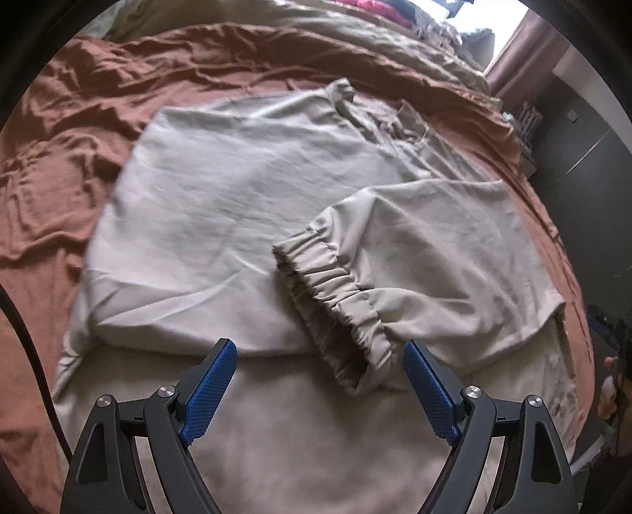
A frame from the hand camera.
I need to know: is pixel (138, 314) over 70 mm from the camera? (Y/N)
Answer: Y
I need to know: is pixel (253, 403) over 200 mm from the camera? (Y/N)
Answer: N
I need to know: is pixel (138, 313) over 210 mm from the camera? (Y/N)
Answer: N
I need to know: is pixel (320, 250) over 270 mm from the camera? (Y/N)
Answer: N
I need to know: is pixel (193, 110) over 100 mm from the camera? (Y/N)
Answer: Y
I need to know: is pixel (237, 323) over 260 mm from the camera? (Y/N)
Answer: N
